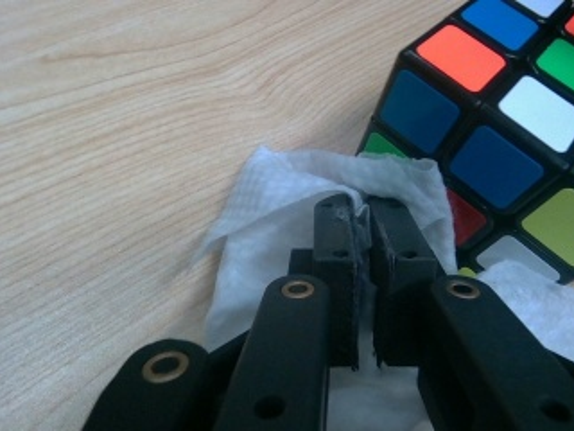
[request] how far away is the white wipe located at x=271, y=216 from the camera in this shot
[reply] roughly 3.9 inches
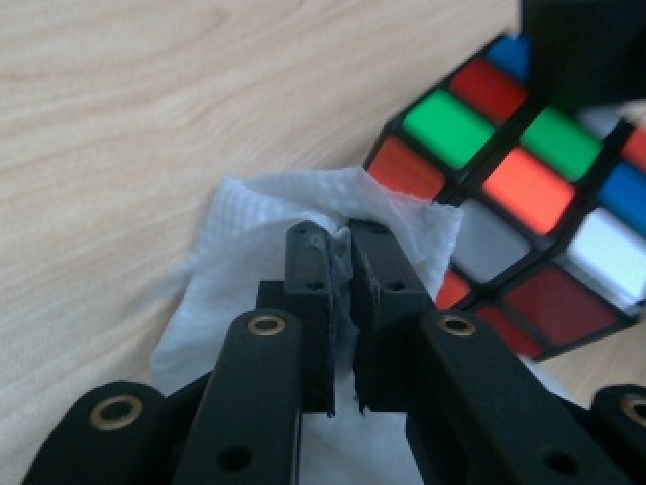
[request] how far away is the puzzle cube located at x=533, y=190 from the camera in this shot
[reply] roughly 3.3 inches
